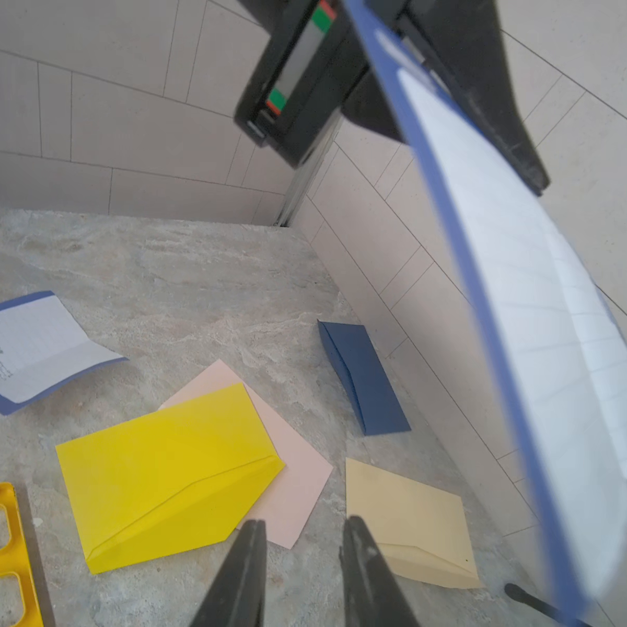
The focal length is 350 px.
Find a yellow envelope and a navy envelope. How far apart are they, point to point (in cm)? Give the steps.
Yellow envelope: pixel (168, 475), depth ≈ 39.5 cm
Navy envelope: pixel (346, 340), depth ≈ 68.3 cm
Gap in the image plane ≈ 27.1 cm
Depth gap = 68.3 - 39.5 = 28.8 cm
Straight-line distance = sqrt(gap in the image plane^2 + depth gap^2) = sqrt(27.1^2 + 28.8^2) = 39.5 cm
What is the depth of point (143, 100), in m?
0.548
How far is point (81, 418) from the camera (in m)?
0.392
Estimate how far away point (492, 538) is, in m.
0.563
